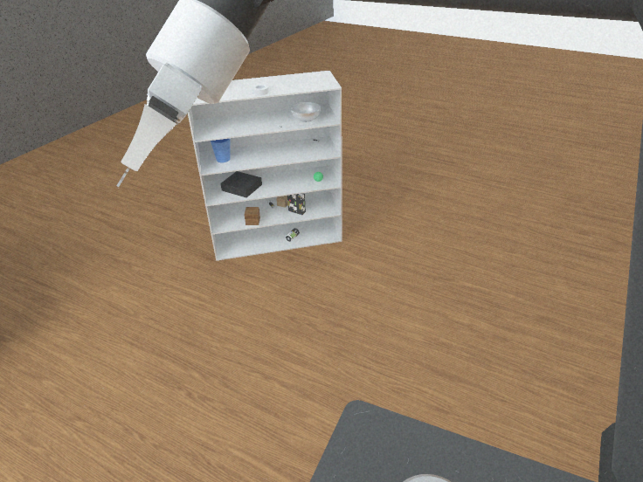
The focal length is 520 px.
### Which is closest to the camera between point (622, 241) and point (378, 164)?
point (622, 241)

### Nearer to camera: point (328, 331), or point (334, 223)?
point (328, 331)

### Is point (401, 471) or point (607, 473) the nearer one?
point (607, 473)

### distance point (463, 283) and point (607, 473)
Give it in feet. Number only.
5.4

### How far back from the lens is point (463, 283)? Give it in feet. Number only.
6.6

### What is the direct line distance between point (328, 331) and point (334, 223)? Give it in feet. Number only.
2.1

